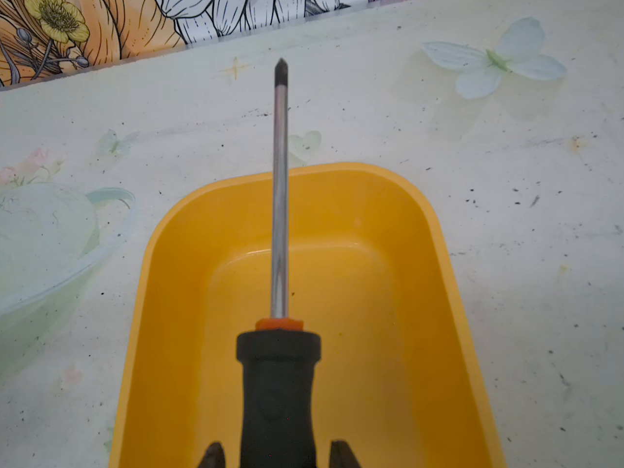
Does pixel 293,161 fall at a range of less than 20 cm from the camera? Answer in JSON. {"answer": false}
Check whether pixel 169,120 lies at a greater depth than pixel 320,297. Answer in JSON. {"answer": true}
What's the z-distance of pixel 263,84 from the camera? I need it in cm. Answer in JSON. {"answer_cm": 35.0}
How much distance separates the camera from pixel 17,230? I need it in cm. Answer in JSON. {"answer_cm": 28.9}
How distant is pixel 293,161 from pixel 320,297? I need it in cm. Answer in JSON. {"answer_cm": 12.3}
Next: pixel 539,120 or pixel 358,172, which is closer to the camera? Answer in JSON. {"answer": "pixel 358,172"}
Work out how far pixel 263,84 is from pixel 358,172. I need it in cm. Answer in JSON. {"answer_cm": 20.5}
